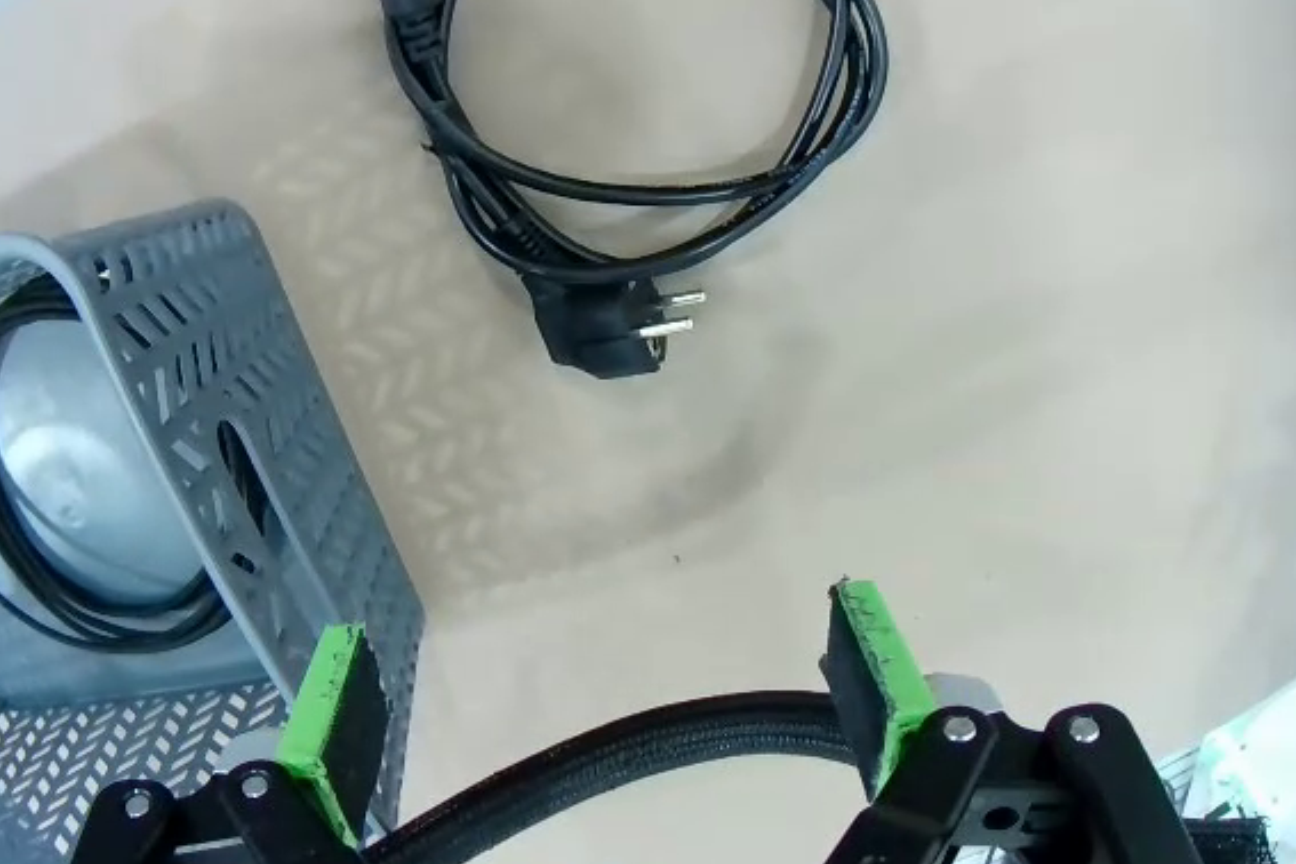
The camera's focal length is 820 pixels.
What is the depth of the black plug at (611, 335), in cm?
28.2
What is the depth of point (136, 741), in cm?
31.2
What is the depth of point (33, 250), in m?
0.15
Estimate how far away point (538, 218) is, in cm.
27.0
